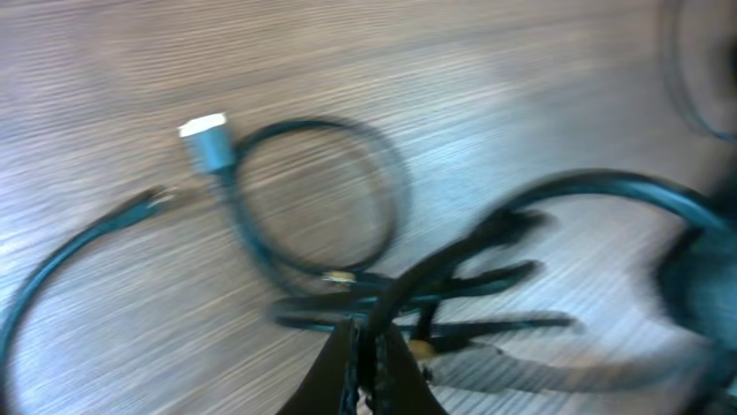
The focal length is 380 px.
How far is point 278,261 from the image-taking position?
202 millimetres

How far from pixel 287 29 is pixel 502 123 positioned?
0.562 ft

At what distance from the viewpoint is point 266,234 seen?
0.657 ft

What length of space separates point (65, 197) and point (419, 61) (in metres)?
0.21

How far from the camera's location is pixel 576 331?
311mm

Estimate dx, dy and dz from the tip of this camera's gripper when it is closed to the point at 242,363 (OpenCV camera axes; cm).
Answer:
(-6.4, 4.6, 9.5)

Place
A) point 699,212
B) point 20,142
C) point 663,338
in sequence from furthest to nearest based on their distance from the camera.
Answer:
point 663,338
point 20,142
point 699,212

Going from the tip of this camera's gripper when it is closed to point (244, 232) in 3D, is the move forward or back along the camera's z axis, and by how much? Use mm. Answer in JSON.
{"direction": "forward", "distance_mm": 100}

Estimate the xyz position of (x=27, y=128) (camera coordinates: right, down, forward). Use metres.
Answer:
(-0.146, -0.034, 0.158)

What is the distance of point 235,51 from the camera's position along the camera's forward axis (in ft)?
0.66

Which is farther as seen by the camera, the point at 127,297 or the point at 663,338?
the point at 663,338

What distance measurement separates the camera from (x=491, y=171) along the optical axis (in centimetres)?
27.9

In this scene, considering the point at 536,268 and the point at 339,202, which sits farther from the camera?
the point at 536,268

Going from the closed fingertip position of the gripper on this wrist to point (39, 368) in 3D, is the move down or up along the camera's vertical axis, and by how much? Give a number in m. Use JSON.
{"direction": "down", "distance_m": 0.033}

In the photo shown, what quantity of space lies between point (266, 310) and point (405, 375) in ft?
0.48

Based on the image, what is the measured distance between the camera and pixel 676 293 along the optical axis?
2.83 inches

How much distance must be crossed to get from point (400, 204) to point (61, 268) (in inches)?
6.88

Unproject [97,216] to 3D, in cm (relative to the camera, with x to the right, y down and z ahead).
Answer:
(-12.3, 0.3, 16.7)

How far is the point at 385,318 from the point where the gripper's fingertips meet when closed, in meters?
0.009

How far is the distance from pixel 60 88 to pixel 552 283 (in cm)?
33.6

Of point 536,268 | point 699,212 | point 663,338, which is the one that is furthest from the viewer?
point 663,338

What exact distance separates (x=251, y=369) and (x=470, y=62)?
0.819 feet

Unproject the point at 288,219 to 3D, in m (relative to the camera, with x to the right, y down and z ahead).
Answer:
(-0.045, 0.006, 0.206)

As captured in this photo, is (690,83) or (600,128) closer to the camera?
(600,128)

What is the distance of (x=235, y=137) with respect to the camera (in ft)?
0.65

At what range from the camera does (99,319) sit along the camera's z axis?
0.540ft

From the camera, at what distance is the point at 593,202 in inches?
13.16
